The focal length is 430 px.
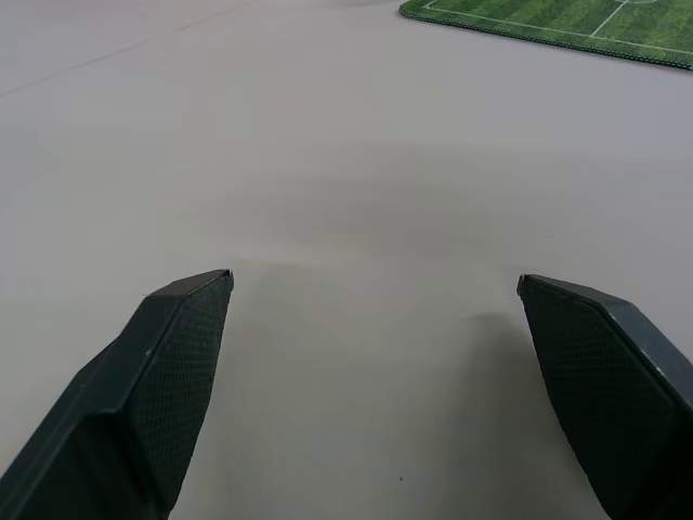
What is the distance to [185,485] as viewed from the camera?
8.3 cm

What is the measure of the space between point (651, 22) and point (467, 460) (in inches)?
10.76

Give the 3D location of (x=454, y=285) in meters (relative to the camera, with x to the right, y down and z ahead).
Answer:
(0.029, 0.007, 0.115)

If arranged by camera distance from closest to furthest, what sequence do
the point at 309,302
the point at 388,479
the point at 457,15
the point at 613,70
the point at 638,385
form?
1. the point at 638,385
2. the point at 388,479
3. the point at 309,302
4. the point at 613,70
5. the point at 457,15

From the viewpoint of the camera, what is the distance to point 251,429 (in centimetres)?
9.1

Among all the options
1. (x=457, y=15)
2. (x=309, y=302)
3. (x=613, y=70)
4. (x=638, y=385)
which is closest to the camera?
(x=638, y=385)

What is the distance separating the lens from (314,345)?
0.105 m

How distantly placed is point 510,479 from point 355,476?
29 mm

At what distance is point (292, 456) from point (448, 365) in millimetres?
40

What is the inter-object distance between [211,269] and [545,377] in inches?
3.59

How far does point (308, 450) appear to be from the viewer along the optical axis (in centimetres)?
8.8

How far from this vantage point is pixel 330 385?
0.320ft

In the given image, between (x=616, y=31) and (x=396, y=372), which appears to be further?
(x=616, y=31)

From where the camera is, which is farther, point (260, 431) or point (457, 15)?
point (457, 15)

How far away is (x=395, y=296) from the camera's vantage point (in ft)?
0.375

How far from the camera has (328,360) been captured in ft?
0.335

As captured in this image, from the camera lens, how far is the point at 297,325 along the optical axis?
0.358ft

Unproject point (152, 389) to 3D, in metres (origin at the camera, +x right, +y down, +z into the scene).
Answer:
(-0.028, 0.018, 0.061)

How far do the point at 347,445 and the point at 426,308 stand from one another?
0.040m

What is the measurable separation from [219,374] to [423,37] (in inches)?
9.04

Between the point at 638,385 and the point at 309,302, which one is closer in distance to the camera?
the point at 638,385

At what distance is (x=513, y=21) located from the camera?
25.0 cm

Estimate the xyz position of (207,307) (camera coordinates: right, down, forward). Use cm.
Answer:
(-2.7, 0.9, 8.4)
